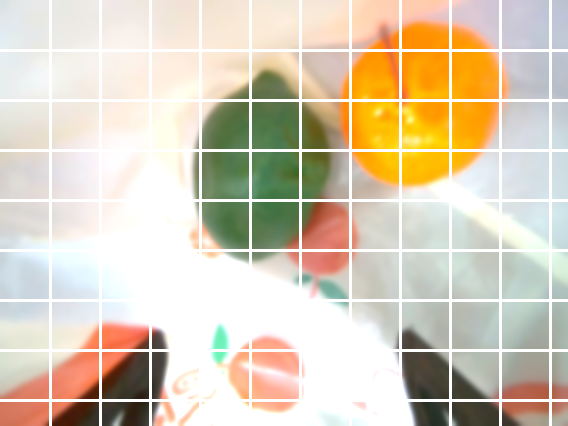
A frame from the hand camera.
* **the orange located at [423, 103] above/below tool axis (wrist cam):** 8.0 cm up
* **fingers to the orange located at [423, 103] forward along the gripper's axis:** 3.1 cm
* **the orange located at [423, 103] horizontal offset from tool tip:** 5.1 cm right
